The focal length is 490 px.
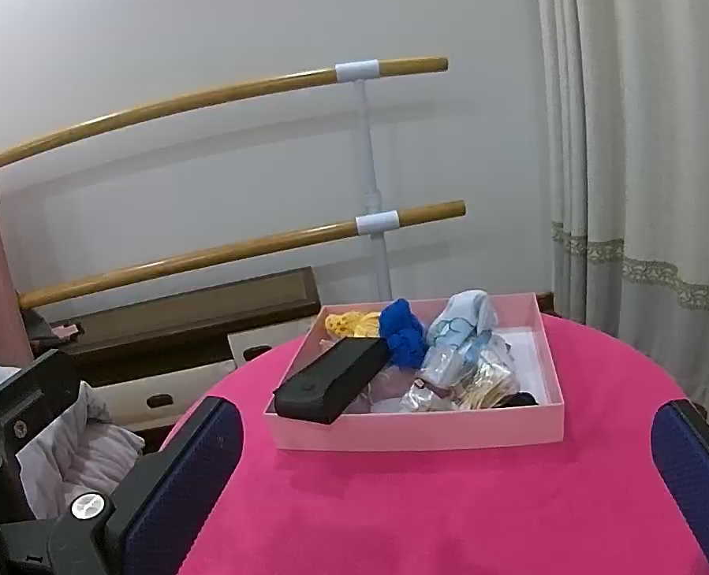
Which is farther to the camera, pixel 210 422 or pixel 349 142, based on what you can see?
pixel 349 142

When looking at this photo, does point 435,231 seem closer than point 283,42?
No

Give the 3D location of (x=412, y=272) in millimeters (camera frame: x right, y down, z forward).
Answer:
(239, -63, 1992)

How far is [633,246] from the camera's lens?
1.339 meters

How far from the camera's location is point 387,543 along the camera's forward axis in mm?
354

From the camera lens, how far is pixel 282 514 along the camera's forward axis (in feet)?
1.320

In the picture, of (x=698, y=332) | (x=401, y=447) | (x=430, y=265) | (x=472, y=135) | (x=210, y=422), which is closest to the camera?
(x=210, y=422)

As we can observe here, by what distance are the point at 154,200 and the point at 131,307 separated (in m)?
0.417

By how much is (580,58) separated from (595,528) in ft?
4.847

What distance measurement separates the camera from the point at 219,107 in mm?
1608

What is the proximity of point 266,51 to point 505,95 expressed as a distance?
94.3 cm

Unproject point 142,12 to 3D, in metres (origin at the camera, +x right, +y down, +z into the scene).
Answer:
(-0.807, -0.946, 1.426)

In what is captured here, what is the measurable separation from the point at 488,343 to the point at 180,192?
147.0cm

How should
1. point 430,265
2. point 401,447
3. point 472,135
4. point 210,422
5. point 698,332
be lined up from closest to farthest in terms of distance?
point 210,422, point 401,447, point 698,332, point 472,135, point 430,265

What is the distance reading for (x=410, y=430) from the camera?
1.449 ft

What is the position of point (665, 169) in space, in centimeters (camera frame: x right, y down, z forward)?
(89.5, -34.4, 118.1)

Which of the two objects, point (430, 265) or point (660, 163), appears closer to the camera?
point (660, 163)

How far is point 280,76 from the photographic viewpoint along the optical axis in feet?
4.402

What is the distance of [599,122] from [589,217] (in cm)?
33.3

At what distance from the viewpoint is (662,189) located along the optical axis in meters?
1.207

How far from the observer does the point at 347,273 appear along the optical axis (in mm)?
1914

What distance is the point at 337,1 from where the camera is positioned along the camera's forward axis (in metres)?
1.531

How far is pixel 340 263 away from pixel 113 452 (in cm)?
120.9
